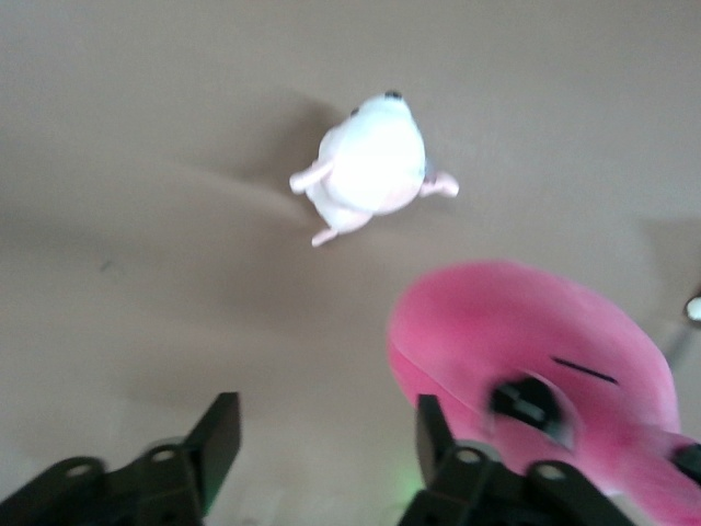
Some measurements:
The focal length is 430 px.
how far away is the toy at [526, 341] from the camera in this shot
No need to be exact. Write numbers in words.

Thirty centimetres

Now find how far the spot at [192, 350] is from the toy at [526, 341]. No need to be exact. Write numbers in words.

Forty-three centimetres

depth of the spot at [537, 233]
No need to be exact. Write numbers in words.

Sixty-four centimetres

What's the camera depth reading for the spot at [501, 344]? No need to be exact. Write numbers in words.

Thirty-one centimetres

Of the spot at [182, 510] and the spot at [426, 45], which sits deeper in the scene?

The spot at [426, 45]

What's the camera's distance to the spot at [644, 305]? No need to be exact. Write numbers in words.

Seventy-four centimetres

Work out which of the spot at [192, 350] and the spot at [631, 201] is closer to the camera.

The spot at [192, 350]

